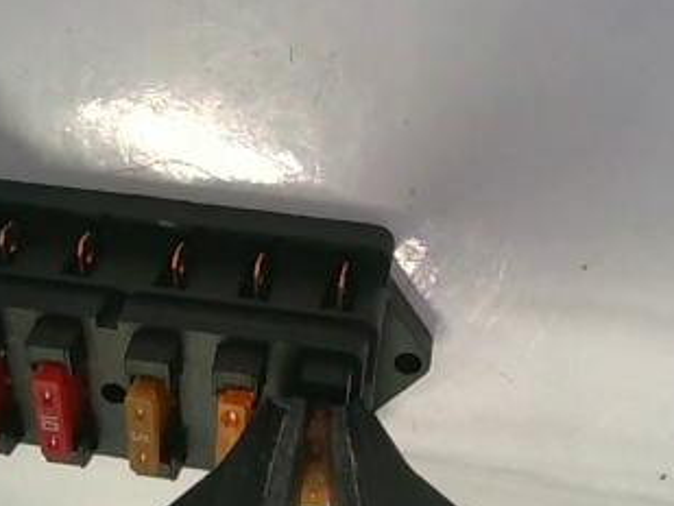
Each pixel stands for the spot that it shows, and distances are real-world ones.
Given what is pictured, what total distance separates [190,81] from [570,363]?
9.1cm

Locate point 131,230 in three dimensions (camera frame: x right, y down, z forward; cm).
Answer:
(-3.8, -0.4, 16.0)

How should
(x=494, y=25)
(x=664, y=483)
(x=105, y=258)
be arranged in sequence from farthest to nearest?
(x=664, y=483) → (x=105, y=258) → (x=494, y=25)

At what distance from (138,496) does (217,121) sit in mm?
108

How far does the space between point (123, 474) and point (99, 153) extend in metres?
0.089

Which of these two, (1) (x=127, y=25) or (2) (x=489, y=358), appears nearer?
(1) (x=127, y=25)

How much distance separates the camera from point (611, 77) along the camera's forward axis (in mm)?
138

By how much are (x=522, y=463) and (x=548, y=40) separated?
9.5 cm

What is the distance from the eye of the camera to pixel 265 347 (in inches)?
5.75

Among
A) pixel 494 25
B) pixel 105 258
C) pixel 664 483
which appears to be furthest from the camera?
pixel 664 483

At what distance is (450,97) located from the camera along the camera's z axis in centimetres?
14.3

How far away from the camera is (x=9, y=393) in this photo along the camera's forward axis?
0.162 metres

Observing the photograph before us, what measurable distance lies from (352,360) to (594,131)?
55 mm

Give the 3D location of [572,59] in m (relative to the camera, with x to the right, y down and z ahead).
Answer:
(0.037, -0.030, 0.137)

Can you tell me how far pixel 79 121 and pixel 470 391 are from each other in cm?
9.4

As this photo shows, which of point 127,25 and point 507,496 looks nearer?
point 127,25

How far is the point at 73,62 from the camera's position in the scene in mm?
148

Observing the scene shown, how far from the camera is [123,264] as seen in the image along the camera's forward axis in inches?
6.18

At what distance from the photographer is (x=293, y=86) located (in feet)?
0.478

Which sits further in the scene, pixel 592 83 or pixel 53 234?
pixel 53 234

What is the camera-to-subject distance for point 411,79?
0.467ft

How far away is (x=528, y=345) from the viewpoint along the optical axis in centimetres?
16.9

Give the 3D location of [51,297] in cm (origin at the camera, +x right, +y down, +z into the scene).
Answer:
(-5.1, 0.8, 15.2)
